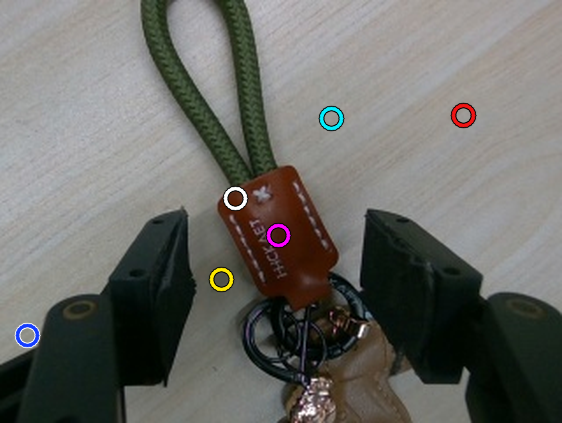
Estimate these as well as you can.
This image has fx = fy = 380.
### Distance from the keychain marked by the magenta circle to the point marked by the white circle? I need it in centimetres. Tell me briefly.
Roughly 1.5 centimeters.

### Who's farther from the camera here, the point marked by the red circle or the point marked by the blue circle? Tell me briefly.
The point marked by the red circle lies farther out.

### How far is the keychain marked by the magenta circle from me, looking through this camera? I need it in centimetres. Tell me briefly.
Depth: 10.5 centimeters.

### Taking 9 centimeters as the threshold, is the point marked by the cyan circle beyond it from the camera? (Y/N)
Y

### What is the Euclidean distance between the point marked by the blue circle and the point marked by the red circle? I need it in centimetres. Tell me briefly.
I get 14.8 centimeters.

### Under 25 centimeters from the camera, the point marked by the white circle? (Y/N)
Y

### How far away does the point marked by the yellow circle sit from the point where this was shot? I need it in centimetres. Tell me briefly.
Estimated at 11.4 centimeters.

